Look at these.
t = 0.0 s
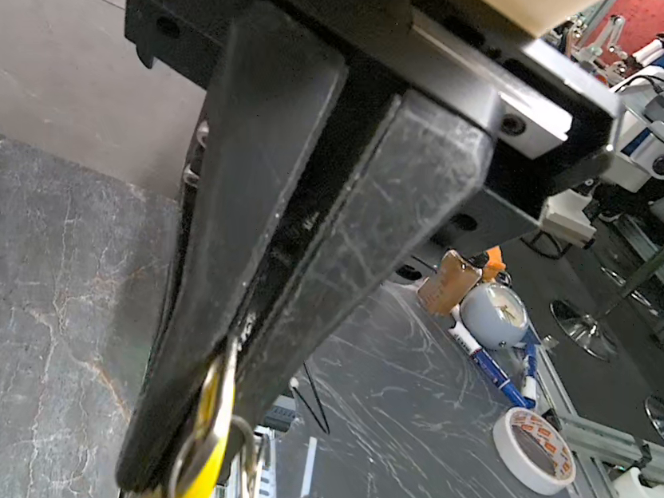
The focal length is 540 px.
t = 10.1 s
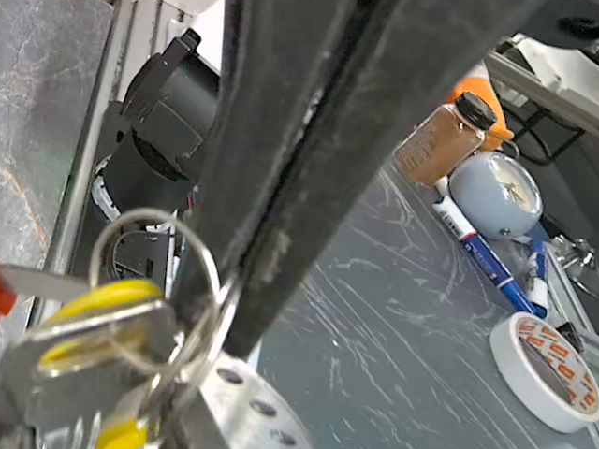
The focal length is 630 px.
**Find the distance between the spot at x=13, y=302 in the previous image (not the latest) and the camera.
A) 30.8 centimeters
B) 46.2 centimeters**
B

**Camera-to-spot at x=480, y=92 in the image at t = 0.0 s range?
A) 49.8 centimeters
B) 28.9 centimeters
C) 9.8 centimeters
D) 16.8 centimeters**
C

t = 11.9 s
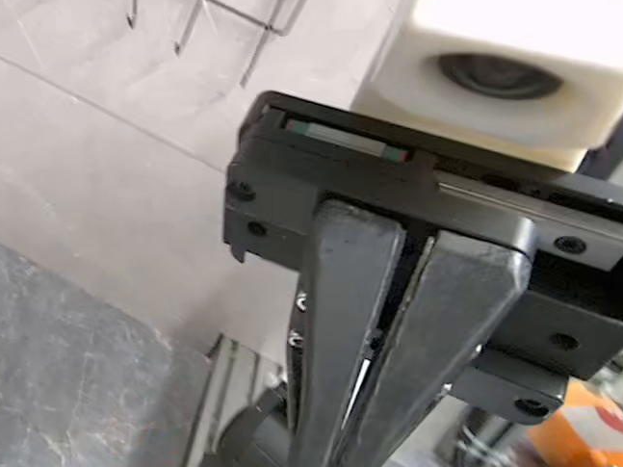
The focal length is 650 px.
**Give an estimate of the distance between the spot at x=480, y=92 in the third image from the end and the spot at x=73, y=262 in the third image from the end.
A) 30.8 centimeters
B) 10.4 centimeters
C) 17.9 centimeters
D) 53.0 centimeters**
D

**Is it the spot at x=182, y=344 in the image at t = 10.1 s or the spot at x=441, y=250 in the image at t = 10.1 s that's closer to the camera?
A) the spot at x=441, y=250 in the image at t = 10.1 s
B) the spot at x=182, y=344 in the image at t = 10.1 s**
B

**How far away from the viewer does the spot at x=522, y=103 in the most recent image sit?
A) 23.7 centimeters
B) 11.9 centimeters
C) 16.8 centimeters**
B

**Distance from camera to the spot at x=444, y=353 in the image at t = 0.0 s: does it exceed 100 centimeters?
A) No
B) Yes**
A

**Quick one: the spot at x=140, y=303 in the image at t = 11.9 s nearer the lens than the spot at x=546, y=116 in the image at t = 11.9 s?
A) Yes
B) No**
B

